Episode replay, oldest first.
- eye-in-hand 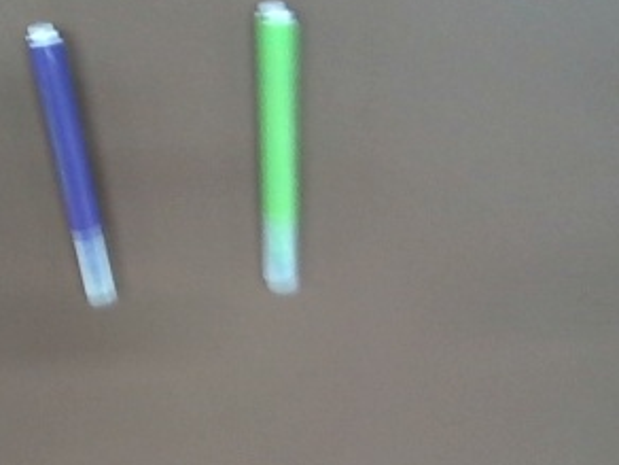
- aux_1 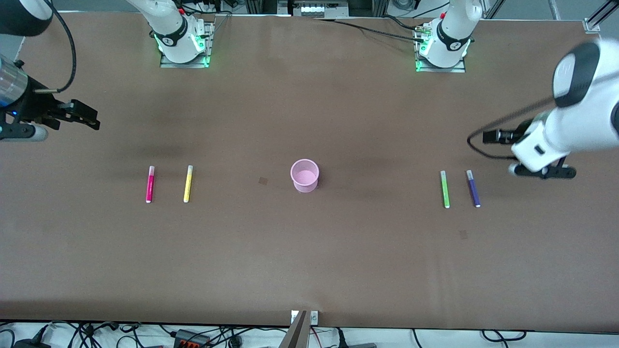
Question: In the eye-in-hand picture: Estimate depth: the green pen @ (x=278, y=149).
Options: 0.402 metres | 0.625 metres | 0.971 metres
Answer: 0.402 metres

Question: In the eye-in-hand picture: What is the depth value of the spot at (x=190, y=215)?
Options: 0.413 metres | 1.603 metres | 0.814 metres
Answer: 0.413 metres

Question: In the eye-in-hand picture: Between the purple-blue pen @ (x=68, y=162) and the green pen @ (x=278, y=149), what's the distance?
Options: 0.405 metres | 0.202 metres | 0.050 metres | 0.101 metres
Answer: 0.101 metres

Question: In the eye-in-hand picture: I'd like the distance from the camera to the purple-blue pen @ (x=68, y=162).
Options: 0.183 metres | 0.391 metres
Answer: 0.391 metres

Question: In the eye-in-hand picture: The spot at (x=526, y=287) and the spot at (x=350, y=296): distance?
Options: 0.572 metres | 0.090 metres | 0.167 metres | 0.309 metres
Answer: 0.090 metres

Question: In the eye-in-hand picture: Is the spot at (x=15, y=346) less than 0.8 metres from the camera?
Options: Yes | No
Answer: Yes

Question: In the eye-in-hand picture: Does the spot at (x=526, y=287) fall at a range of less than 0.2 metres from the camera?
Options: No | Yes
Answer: No

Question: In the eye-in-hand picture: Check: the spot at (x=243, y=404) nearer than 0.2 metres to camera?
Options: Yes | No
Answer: No

